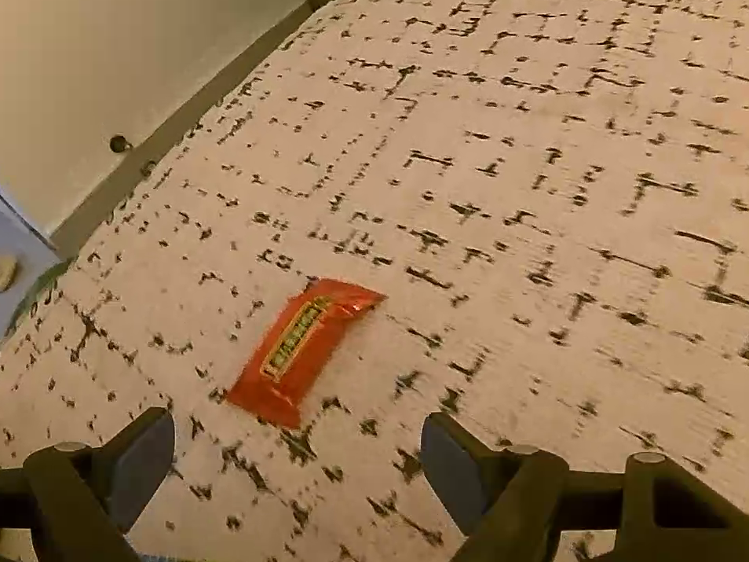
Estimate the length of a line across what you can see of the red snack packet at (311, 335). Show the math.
True size ≈ 6.2 cm
Endpoints: (259, 416), (346, 283)
Apparent size = √((346 − 259)² + (416 − 283)²) = 159 px
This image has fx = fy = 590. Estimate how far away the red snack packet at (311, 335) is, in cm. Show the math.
Distance from the camera = focal length × true size ÷ apparent size = 590 × 6.2 ÷ 159 = 23.0 cm
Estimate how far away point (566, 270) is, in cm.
19.3
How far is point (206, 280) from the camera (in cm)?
28.5
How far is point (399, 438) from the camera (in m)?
0.187
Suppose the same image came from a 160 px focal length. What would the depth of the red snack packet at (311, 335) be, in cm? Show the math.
Distance from the camera = focal length × true size ÷ apparent size = 160 × 6.2 ÷ 159 = 6.2 cm
